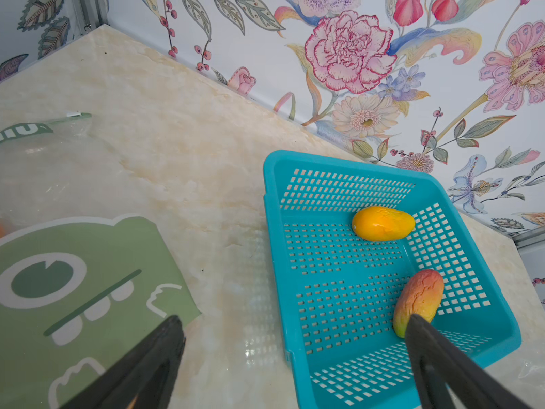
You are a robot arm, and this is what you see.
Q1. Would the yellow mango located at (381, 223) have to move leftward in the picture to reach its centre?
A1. yes

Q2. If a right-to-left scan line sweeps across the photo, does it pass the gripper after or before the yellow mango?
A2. after

